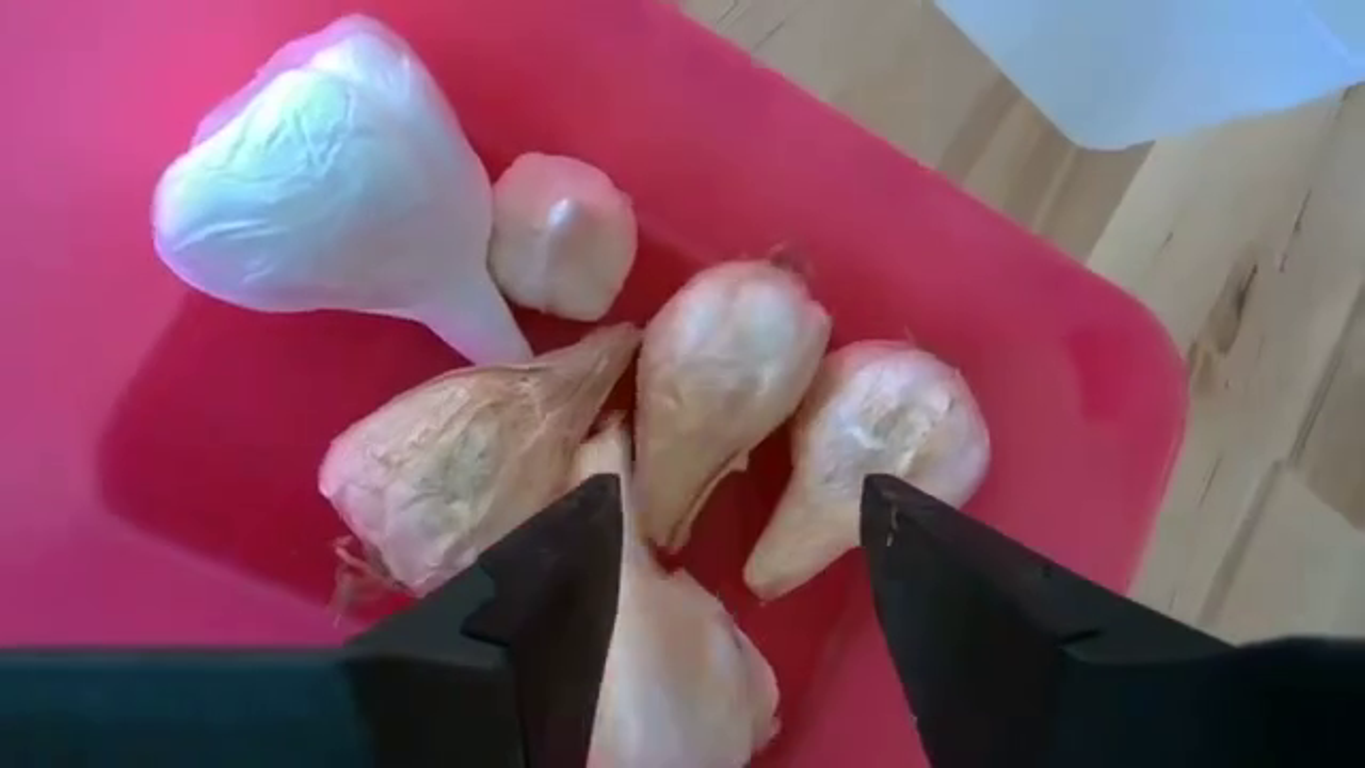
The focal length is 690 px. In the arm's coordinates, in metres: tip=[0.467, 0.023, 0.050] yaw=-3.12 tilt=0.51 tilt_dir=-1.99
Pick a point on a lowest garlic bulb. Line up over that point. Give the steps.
Lowest garlic bulb: pixel (643, 643)
Where the gripper would land: (693, 499)
Error right in the image ~ -0.014 m
Error up in the image ~ -0.025 m
Image right, in the arm's axes = (cos(yaw), sin(yaw)) = (cos(-3.12), sin(-3.12)) = (-1.000, -0.022)
Image up, in the arm's axes = (-sin(yaw), cos(yaw)) = (0.022, -1.000)
Move = error right * image right + error up * image up = -0.014 * (-1.000, -0.022) + (-0.025) * (0.022, -1.000) = (0.013, 0.025) m
Target = tip + move = (0.467, 0.023) + (0.013, 0.025) = (0.480, 0.048) m
Distance to move = sqrt(0.013**2 + 0.025**2) = 0.028 m
Lined up to begin with (within 0.02 m)? 0.028 >= 0.02, so no
